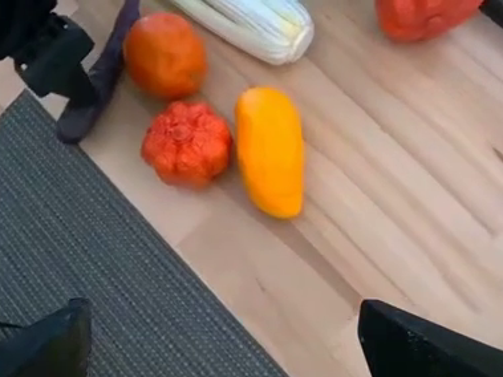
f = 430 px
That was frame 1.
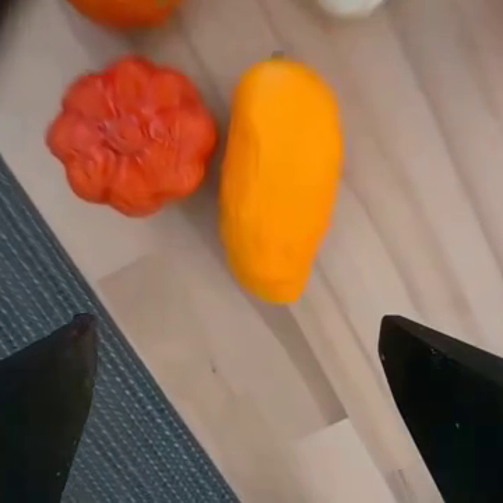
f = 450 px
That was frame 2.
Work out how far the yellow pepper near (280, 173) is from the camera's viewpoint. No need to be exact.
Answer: Looks like 21 cm.
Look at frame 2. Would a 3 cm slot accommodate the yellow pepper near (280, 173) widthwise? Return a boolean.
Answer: false
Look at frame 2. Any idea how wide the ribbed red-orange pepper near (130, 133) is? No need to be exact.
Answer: I'd say 7 cm.
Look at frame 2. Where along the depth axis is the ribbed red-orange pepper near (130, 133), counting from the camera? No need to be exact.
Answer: About 20 cm from the camera.
